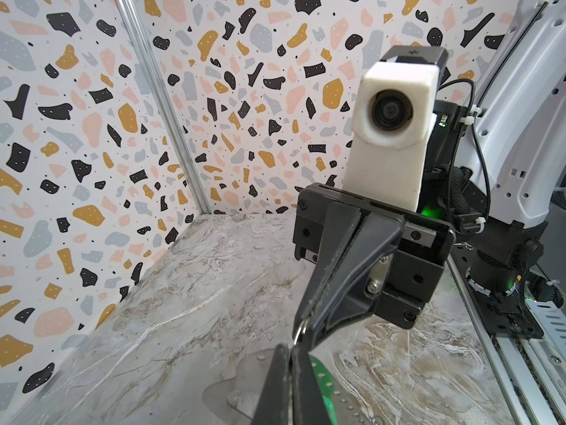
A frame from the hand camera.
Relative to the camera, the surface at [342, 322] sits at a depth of thirteen centimetres.
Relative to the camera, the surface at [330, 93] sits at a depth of sixty-three centimetres.
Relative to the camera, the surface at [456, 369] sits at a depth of thirty-three centimetres.
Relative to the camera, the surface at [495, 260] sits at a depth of thirty-seven centimetres.
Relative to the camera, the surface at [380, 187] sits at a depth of sixteen centimetres.
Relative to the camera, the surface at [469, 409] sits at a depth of twenty-nine centimetres.
